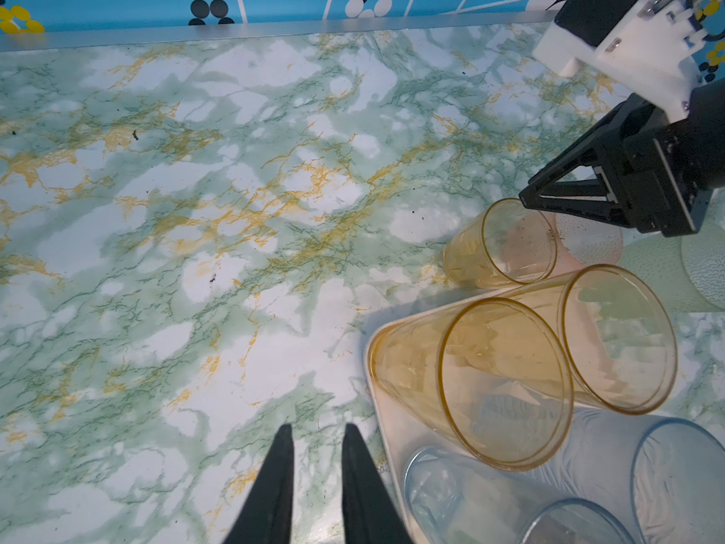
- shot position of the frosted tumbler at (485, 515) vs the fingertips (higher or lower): lower
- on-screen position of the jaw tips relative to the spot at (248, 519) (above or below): above
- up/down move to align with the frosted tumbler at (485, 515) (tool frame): down 0.114 m
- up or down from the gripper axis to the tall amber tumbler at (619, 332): down
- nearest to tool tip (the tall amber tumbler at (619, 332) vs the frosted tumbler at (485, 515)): the frosted tumbler
